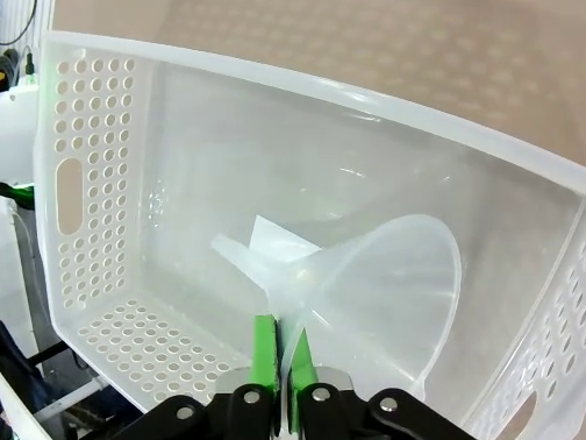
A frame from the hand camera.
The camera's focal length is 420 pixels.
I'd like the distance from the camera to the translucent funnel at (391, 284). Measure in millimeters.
187 millimeters
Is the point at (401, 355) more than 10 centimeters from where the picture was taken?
yes
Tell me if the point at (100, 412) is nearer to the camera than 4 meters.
yes
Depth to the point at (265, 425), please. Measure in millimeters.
90 millimeters
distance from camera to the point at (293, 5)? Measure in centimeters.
19.4 centimeters
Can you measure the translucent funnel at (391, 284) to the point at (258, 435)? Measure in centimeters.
11.5 centimeters
